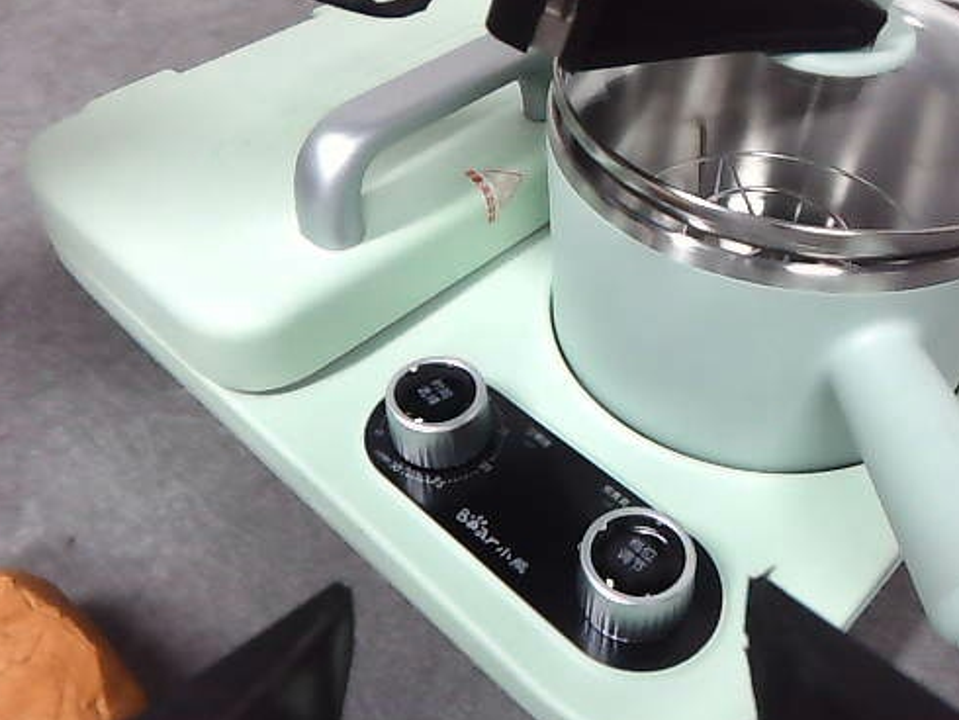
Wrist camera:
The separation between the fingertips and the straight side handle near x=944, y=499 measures 123 millimeters.
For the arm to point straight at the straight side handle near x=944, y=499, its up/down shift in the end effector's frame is 25 millimeters down.
